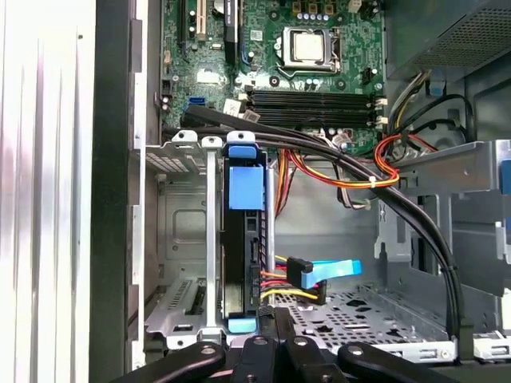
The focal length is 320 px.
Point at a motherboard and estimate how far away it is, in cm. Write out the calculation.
Location: (299, 64)
Endpoints: (161, 76), (383, 76)
Size in the image = 383 - 161 = 222 px
Physical size ≈ 24.6 cm
Depth = focal length * physical size / size in the image = 320 * 24.6 / 222 = 35.5 cm
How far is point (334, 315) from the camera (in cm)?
27.5
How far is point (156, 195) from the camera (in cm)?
32.3
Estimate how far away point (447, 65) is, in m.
0.33
